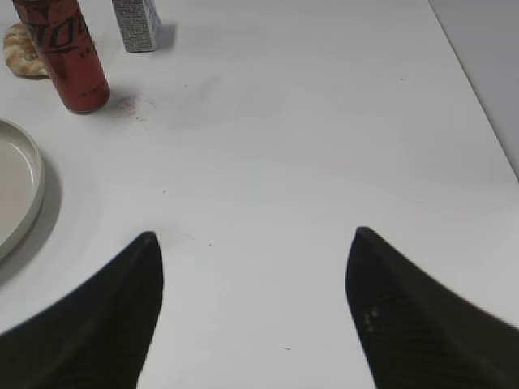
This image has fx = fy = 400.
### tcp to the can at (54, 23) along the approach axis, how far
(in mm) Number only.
285

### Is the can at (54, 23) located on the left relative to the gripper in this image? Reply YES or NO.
YES.

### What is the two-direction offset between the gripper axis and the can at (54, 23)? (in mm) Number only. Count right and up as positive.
[-174, 52]

